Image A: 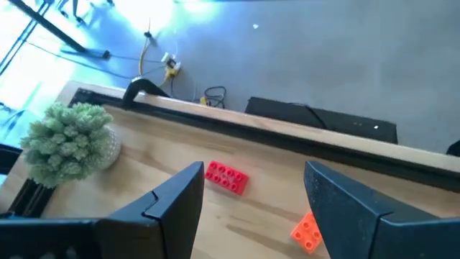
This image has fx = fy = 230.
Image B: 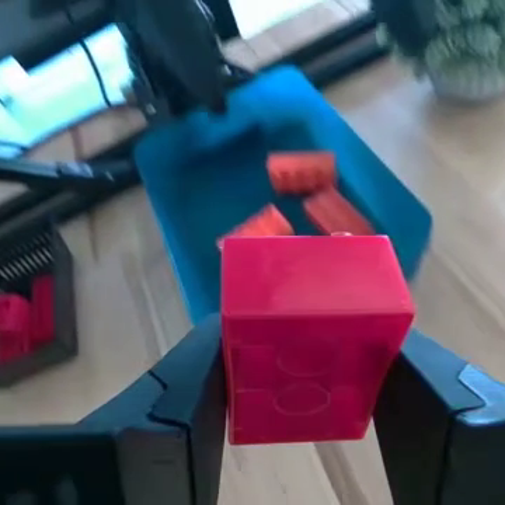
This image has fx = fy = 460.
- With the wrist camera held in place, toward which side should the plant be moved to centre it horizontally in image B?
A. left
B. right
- A
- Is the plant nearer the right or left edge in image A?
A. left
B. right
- A
